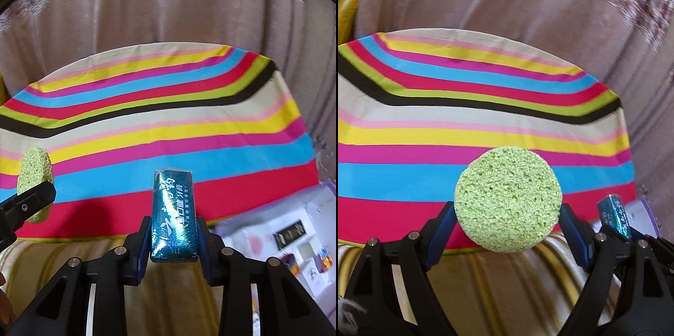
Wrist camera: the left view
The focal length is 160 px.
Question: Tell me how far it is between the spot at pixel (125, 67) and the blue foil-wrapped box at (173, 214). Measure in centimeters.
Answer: Roughly 58.5 cm in a straight line.

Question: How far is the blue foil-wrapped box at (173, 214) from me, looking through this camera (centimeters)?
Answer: 10.7 cm, roughly.

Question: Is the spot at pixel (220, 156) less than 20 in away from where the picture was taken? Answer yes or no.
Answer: yes

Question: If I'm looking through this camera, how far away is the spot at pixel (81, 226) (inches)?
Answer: Maybe 7.9 in.

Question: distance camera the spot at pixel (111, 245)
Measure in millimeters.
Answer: 161 mm or so.

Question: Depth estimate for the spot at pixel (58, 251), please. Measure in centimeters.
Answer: Depth: 14.1 cm.

